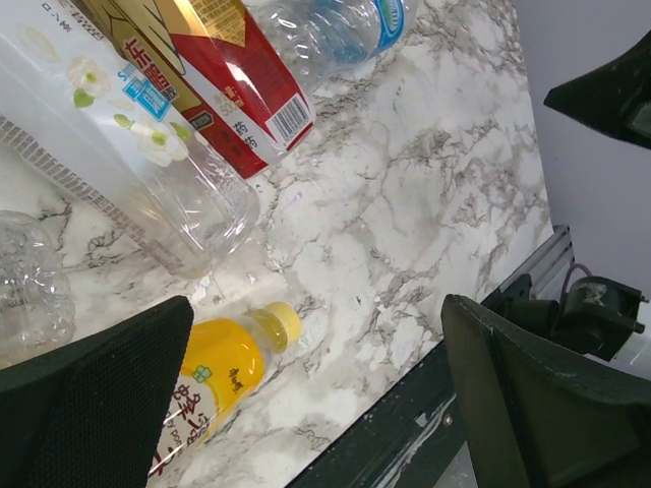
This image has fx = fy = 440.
[INFO] shallower of point <262, 64> and point <4, 258>: point <4, 258>
[INFO] depth reading for point <619, 286> (cm): 49.2
[INFO] camera-nearest of point <59, 298> and point <547, 32>: point <59, 298>
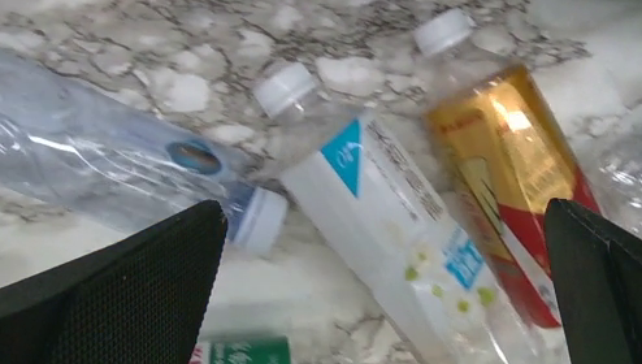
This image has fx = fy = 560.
[INFO] shallower of point <597, 103> and point <296, 152>: point <296, 152>
[INFO] depth reading for point <442, 269> (cm): 27.6
